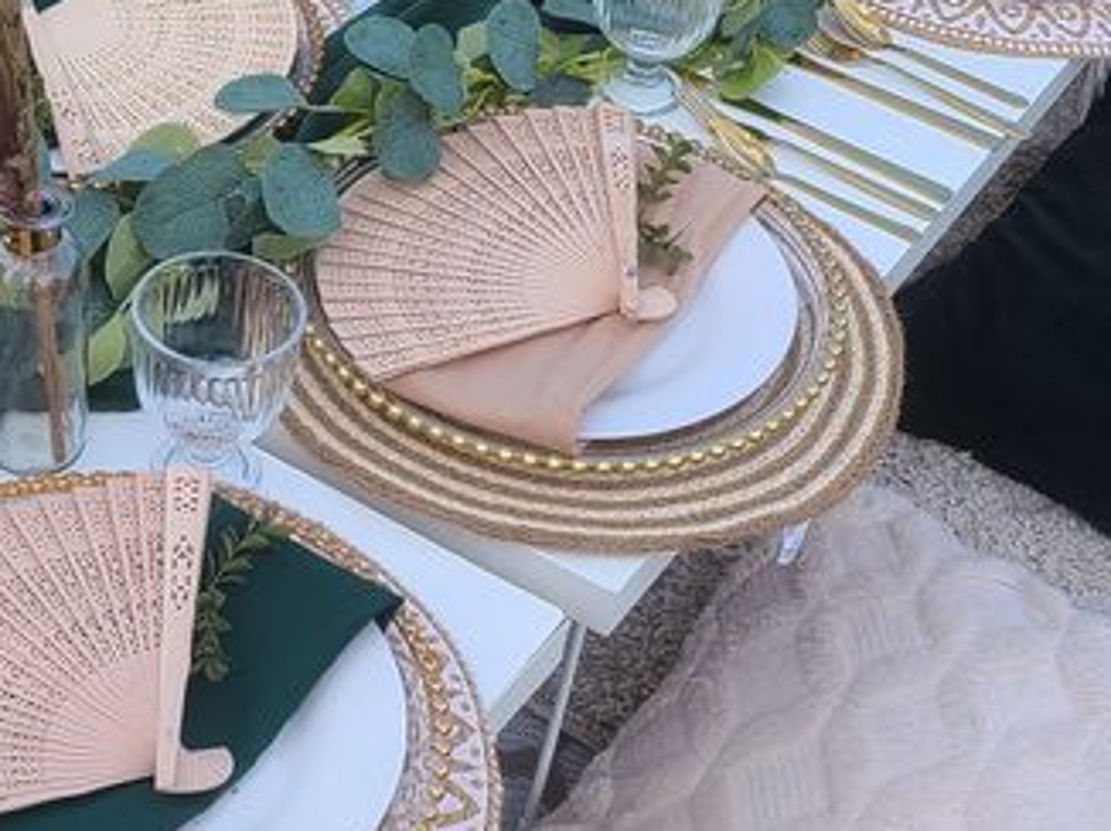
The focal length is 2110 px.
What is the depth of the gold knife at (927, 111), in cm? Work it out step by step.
Opposite edges: (807, 54), (1014, 141)
True size across the view ≈ 15.0 cm
Size in the image = sqrt((1014 - 807)^2 + (141 - 54)^2) = 225 px
Distance = focal length * true size / size in the image = 2110 * 15.0 / 225 = 140.7 cm
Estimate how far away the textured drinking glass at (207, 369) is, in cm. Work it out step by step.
Opposite edges: (217, 251), (217, 477)
True size across the view ≈ 11.1 cm
Size in the image = 477 - 251 = 226 px
Distance = focal length * true size / size in the image = 2110 * 11.1 / 226 = 103.6 cm
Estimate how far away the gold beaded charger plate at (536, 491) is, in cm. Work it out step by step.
Opposite edges: (290, 441), (902, 343)
True size across the view ≈ 32.1 cm
Size in the image = sqrt((902 - 290)^2 + (441 - 343)^2) = 620 px
Distance = focal length * true size / size in the image = 2110 * 32.1 / 620 = 109.2 cm
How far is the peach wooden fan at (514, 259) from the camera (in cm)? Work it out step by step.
Opposite edges: (316, 279), (638, 200)
True size across the view ≈ 18.5 cm
Size in the image = sqrt((638 - 316)^2 + (279 - 200)^2) = 332 px
Distance = focal length * true size / size in the image = 2110 * 18.5 / 332 = 117.6 cm
